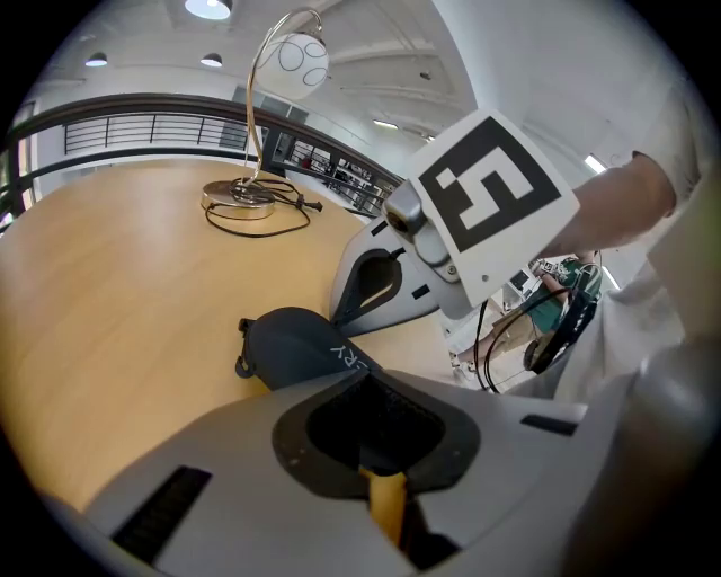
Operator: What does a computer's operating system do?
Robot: It manages the computer's hardware and lets other programs run on it.
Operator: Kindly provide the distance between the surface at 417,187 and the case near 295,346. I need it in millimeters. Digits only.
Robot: 130
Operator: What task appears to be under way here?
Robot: The gripper seems to be grasping or placing a dark case on the table.
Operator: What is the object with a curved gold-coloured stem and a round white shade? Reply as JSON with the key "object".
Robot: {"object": "lamp"}
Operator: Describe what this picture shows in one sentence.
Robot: A fisheye view shows a gripper reaching for a dark case on a light wooden table, with a lamp behind it and people partly visible at the right in a bright indoor space.
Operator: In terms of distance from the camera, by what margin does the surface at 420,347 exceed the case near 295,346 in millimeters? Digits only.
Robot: 137
